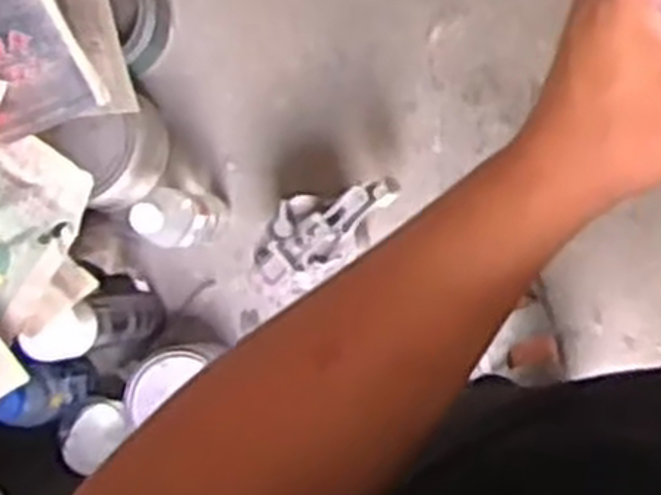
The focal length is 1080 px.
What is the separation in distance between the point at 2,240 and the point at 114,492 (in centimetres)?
71.9

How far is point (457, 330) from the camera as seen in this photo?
40.6 cm

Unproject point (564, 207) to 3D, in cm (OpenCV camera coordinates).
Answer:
(8.5, -1.4, 38.8)

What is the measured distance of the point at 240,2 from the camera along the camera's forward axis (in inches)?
55.20

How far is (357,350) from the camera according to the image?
40.2 centimetres

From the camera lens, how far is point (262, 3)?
1.398 meters

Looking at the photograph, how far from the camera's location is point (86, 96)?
3.554ft

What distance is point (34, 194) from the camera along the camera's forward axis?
1074 millimetres

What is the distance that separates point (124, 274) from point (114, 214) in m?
0.096

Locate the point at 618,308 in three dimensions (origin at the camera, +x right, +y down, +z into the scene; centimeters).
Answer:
(35.8, 7.6, 131.9)

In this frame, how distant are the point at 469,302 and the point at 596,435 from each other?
0.216 ft

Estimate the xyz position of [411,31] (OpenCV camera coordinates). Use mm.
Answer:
(105, -279, 1376)

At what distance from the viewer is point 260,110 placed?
1.404 m

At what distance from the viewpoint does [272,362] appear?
40.2 centimetres

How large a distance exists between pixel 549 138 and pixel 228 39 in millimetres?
1065

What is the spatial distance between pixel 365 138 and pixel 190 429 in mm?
1009

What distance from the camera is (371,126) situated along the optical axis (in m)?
1.384
